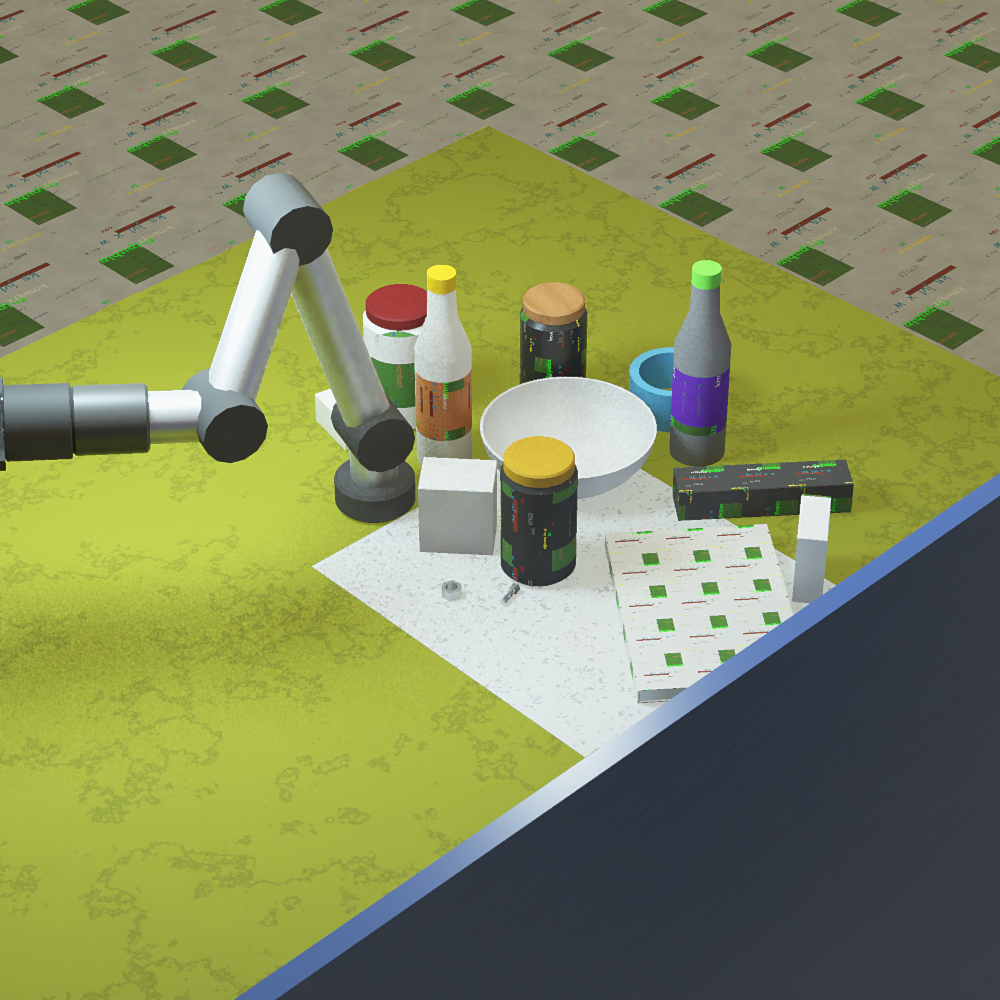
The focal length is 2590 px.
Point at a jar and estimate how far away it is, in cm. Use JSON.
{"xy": [538, 511], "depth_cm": 254.6}
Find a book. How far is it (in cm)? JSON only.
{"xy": [692, 600], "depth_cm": 256.7}
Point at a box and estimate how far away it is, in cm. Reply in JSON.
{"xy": [759, 489], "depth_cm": 268.1}
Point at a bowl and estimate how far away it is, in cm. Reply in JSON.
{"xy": [579, 420], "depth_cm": 280.8}
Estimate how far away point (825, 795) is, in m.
2.254
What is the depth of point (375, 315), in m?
2.748
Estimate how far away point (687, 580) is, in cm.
259.2
